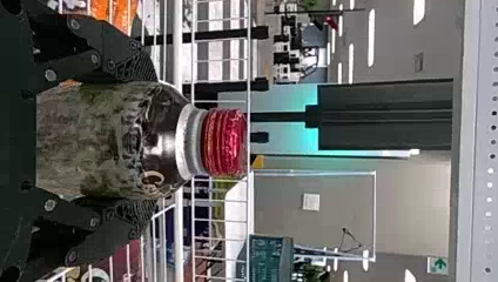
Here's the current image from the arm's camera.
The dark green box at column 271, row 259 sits 121 centimeters from the camera.
